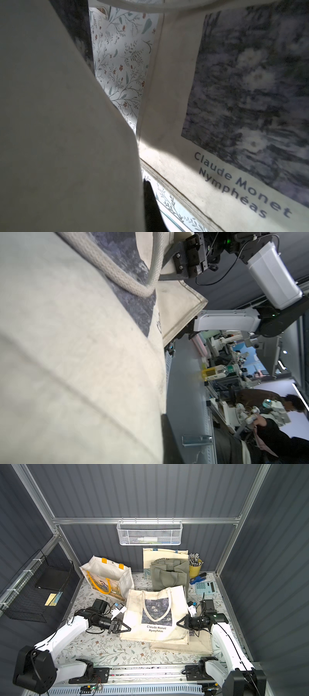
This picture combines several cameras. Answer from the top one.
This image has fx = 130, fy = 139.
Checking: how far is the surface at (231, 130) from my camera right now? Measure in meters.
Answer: Approximately 0.169 meters
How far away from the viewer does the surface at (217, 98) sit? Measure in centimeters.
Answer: Approximately 17.7 centimeters
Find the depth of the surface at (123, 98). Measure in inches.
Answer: Approximately 14.0 inches
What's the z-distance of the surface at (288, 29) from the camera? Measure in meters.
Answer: Approximately 0.130 meters
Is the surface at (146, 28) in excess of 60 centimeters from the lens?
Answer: Nope
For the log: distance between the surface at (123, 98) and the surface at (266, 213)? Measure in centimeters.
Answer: Approximately 32.2 centimeters
